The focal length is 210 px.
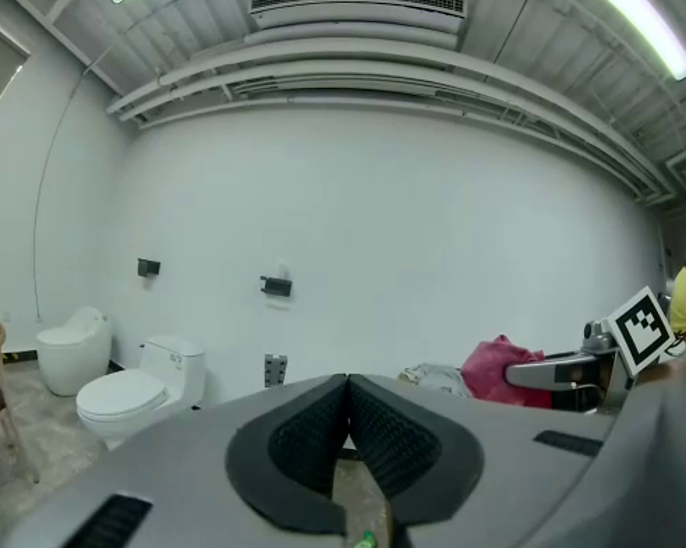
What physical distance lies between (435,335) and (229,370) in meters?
1.33

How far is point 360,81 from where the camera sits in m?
1.21

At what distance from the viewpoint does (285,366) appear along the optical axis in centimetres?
61.6

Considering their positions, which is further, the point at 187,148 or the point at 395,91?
the point at 187,148

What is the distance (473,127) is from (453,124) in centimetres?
17.1

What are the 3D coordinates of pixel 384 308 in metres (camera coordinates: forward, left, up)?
(1.192, -0.237, -0.203)

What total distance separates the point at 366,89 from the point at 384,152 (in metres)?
0.61

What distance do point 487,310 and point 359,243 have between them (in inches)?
35.67

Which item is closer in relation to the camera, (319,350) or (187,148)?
(319,350)

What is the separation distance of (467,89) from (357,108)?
826 mm

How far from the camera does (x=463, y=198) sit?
1.23 m

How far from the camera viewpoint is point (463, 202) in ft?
4.02

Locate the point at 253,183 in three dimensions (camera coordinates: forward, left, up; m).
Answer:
(1.347, 0.631, 0.633)

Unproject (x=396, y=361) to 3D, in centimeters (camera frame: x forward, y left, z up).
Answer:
(115.4, -31.1, -51.5)

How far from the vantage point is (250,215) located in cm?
132.3

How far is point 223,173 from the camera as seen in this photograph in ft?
4.53

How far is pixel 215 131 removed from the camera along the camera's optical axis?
4.741 ft

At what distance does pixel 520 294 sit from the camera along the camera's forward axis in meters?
1.13

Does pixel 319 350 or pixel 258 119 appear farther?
pixel 258 119

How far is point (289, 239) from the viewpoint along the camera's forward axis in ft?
4.20

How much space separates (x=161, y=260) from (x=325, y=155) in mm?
1484
